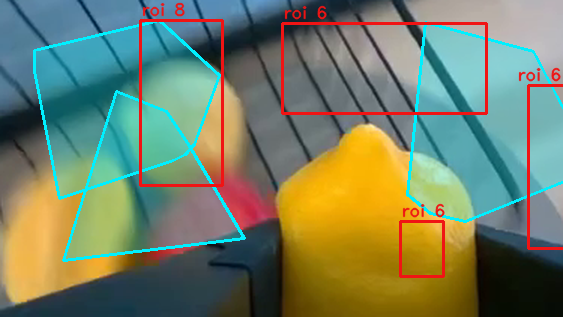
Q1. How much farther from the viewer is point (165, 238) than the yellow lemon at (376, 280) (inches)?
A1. That's about 6.8 inches.

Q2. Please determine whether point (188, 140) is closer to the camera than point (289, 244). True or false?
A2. False.

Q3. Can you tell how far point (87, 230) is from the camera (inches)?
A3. 11.4 inches or so.

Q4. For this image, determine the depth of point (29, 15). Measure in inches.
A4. Roughly 16.0 inches from the viewpoint.

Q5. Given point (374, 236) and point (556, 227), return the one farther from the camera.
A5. The more distant is point (556, 227).

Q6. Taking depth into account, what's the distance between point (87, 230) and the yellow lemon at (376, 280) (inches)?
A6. Roughly 9.4 inches in a straight line.

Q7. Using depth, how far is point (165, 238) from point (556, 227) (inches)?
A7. ~9.8 inches

